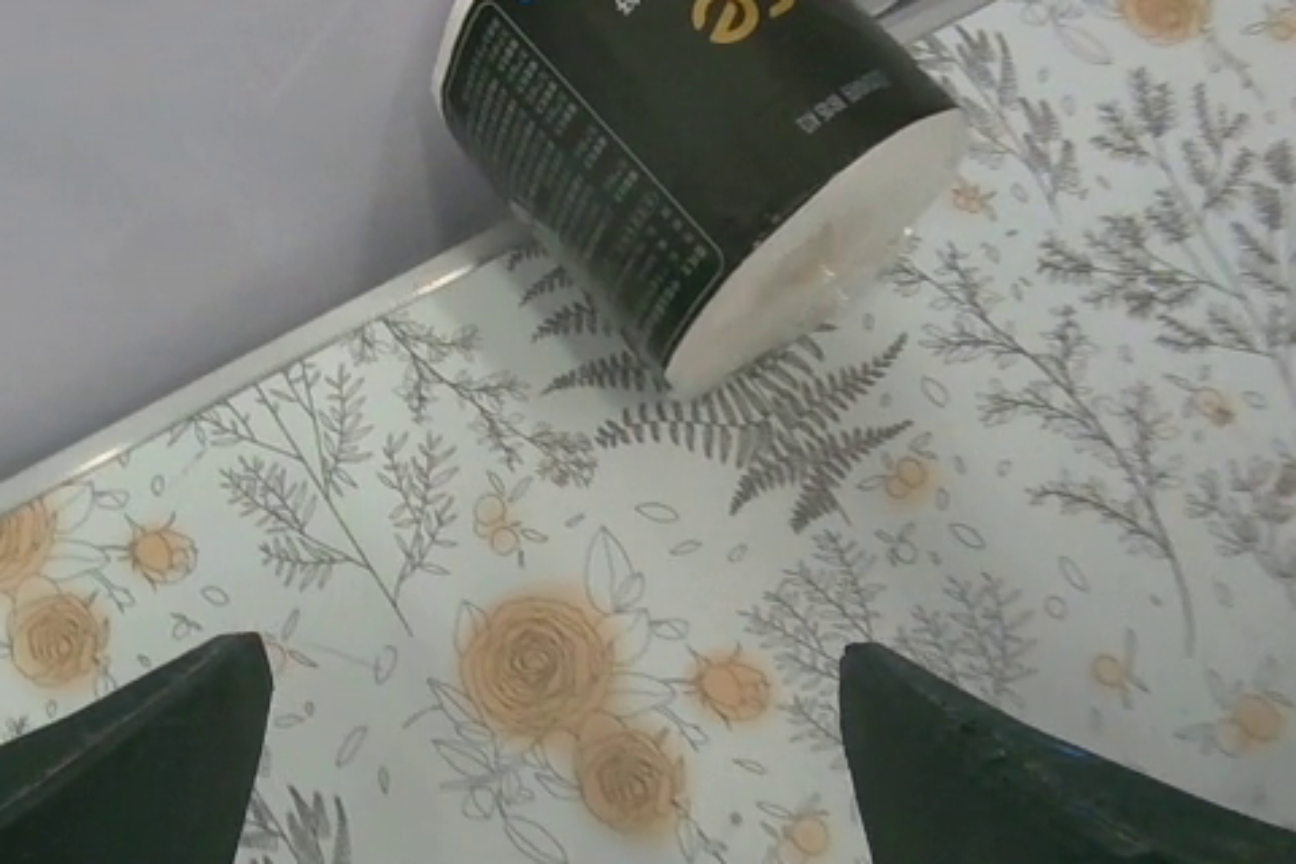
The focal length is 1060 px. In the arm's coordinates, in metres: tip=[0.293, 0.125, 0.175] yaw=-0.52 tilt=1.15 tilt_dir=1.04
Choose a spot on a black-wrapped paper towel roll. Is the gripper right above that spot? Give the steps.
Black-wrapped paper towel roll: pixel (679, 98)
Where the gripper would land: (543, 750)
Error right in the picture ≈ 0.029 m
Error up in the picture ≈ 0.136 m
Picture right, in the arm's axes = (cos(yaw), sin(yaw)) = (cos(-0.52), sin(-0.52)) = (0.868, -0.497)
Picture up, in the arm's axes = (-sin(yaw), cos(yaw)) = (0.497, 0.868)
Move = error right × picture right + error up × picture up = 0.029 × (0.868, -0.497) + 0.136 × (0.497, 0.868) = (0.093, 0.104) m
New position = tip + move = (0.293, 0.125) + (0.093, 0.104) = (0.386, 0.229) m
Distance to move = √(0.093² + 0.104²) = 0.140 m
Lined up (within 0.02 m)? 0.140 ≥ 0.02, so no
